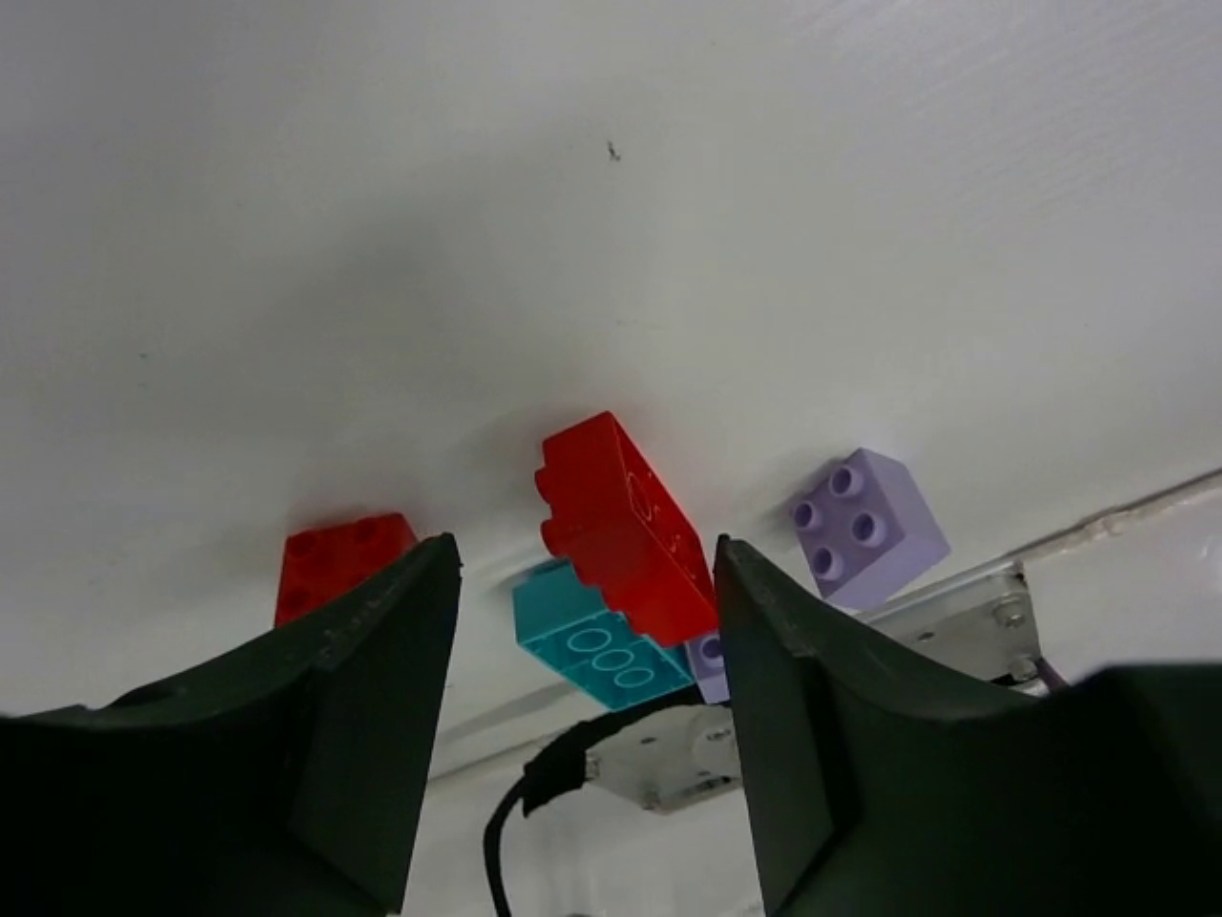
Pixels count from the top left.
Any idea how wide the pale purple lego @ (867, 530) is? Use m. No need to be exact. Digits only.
0.04
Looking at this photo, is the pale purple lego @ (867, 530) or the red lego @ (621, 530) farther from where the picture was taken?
pale purple lego
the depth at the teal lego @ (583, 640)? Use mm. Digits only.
218
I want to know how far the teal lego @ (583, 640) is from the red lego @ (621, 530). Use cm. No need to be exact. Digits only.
6
